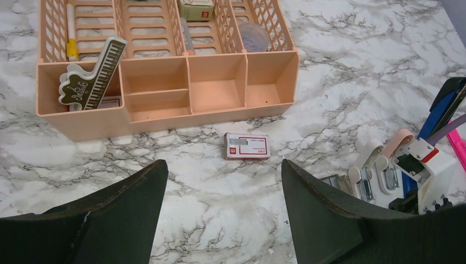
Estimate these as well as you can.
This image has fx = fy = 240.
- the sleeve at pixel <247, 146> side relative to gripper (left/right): right
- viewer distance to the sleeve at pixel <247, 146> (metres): 0.358
